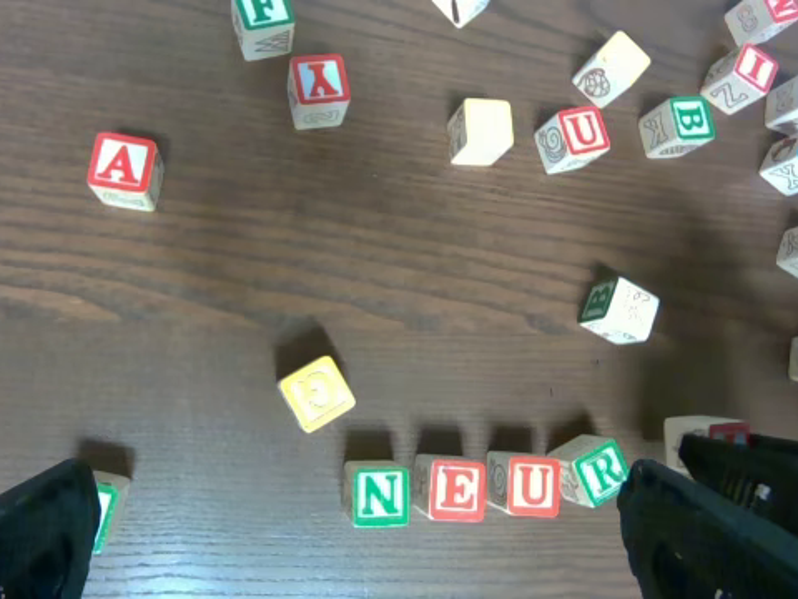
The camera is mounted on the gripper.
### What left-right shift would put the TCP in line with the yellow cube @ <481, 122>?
7.5 cm right

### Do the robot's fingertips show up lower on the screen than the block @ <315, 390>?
yes

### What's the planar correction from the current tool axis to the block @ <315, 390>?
2.0 cm left / 9.2 cm down

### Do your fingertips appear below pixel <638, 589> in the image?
no

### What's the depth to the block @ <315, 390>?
about 27.9 cm

